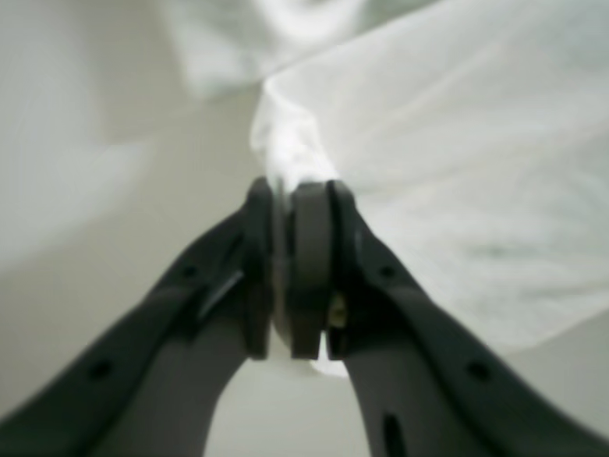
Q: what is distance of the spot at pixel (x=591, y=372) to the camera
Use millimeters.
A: 164 mm
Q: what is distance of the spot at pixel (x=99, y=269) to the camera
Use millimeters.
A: 160 mm
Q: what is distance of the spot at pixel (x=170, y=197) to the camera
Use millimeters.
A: 146 mm
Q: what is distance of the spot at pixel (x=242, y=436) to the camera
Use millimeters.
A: 179 mm
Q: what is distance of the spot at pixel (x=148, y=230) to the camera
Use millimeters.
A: 152 mm
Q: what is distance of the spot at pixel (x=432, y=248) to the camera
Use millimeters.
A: 137 mm
